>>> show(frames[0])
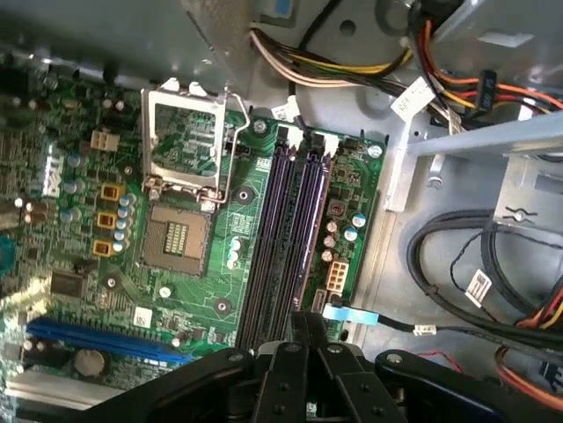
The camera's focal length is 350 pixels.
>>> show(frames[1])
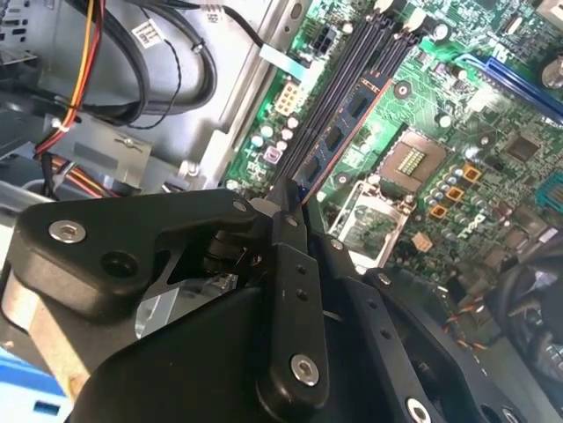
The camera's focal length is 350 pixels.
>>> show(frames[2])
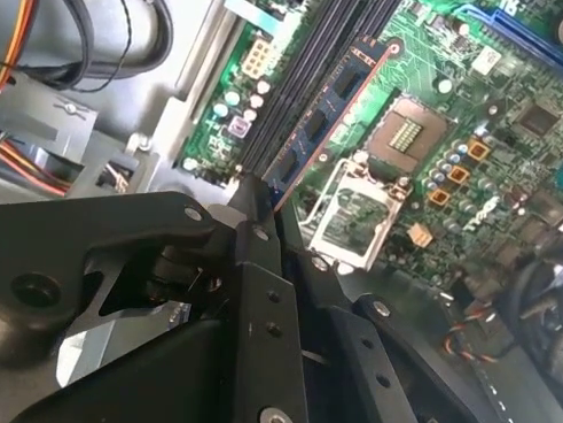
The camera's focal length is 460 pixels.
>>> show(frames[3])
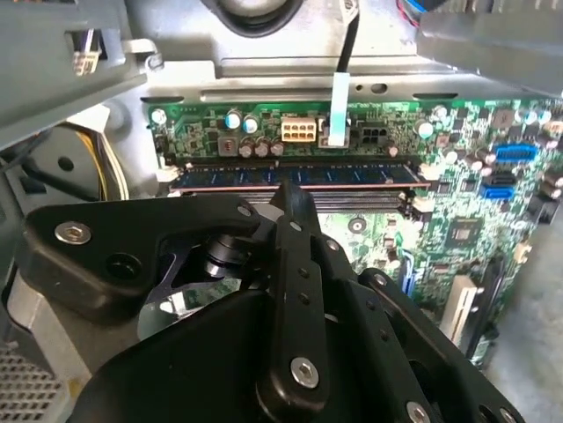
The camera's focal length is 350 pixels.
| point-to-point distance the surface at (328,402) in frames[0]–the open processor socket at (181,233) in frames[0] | 15 cm |
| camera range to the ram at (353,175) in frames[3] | 19 cm |
